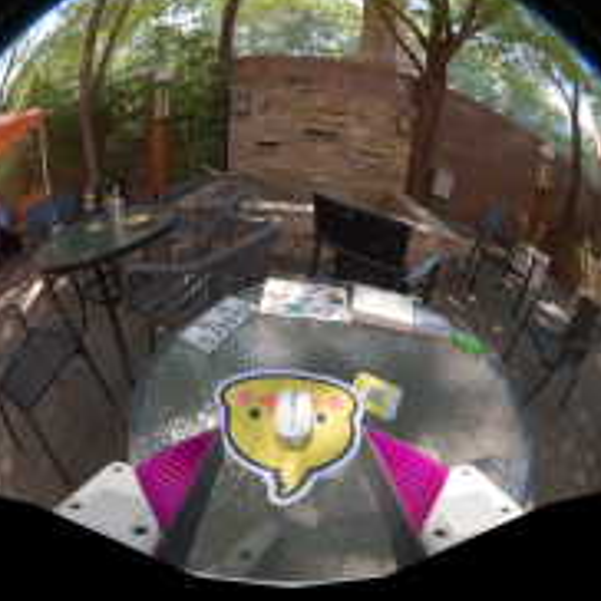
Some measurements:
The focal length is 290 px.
the surface at (407, 166) farther than the surface at (176, 282) by - 2.47 metres
which farther the surface at (335, 526) or the surface at (272, 173) - the surface at (272, 173)
nearer the camera, the surface at (57, 407) or the surface at (397, 163) - the surface at (57, 407)
distance camera to the surface at (341, 183) - 3.95 metres
the surface at (335, 526) to the surface at (407, 166) straight line - 4.42 metres
distance from the surface at (341, 183) to the surface at (272, 173) - 1.01 metres
3D distance between the surface at (397, 163) and the surface at (57, 407) - 4.59 metres
